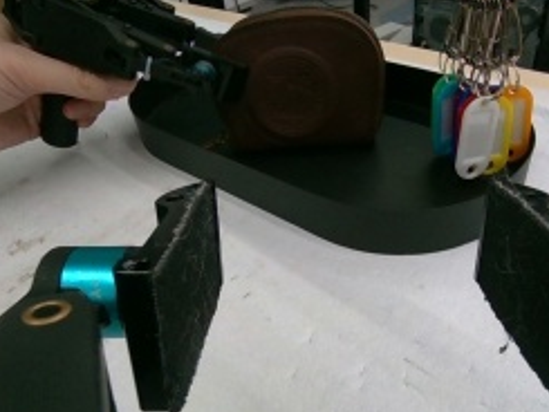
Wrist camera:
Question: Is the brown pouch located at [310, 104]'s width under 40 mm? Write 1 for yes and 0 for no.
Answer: 0

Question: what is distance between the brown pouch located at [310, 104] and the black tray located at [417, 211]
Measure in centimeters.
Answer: The distance is about 11.5 cm.

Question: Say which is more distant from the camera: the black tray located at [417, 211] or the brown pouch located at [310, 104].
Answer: The brown pouch is further away.

